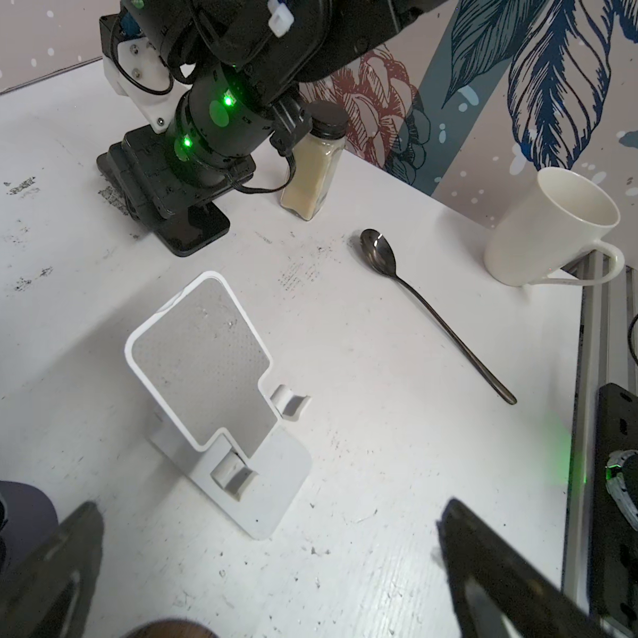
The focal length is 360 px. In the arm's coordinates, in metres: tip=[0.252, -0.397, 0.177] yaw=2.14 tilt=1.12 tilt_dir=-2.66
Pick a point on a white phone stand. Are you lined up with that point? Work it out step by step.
White phone stand: at (202, 375)
Where the gripper would land if lowered straight down: (222, 563)
Offset right in the picture ~ -0.023 m
Offset up in the picture ~ 0.070 m
Picture right, in the arm's axes = (cos(yaw), sin(yaw)) = (cos(2.14), sin(2.14)) = (-0.539, 0.842)
Picture up, in the arm's axes = (-sin(yaw), cos(yaw)) = (-0.842, -0.539)
Move = offset right * picture right + offset up * picture up = -0.023 * (-0.539, 0.842) + 0.070 * (-0.842, -0.539) = (-0.047, -0.057) m
Goal = tip + move = (0.252, -0.397) + (-0.047, -0.057) = (0.205, -0.454) m
Length of the move = sqrt((-0.047)**2 + (-0.057)**2) = 0.074 m
Lined up (within 0.02 m)? 0.074 >= 0.02, so no
